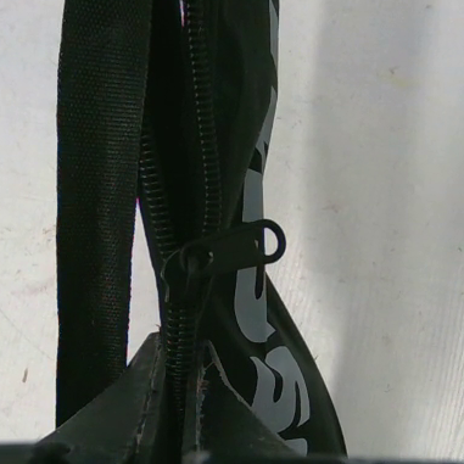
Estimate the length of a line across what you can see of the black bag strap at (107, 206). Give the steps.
True span ~ 1.6 cm
Opposite edges: (59, 203), (134, 209)
Span in pixels = sqrt((134 - 59)**2 + (209 - 203)**2) = 75 px
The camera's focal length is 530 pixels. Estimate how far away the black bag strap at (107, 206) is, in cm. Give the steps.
Depth = focal length * true span / span in pixels = 530 * 1.6 / 75 = 11.3 cm
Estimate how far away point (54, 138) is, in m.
0.447
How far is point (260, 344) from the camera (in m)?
0.168
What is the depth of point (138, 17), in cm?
10.6
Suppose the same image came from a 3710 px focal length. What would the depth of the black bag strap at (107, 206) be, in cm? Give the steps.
Depth = focal length * true span / span in pixels = 3710 * 1.6 / 75 = 79.1 cm
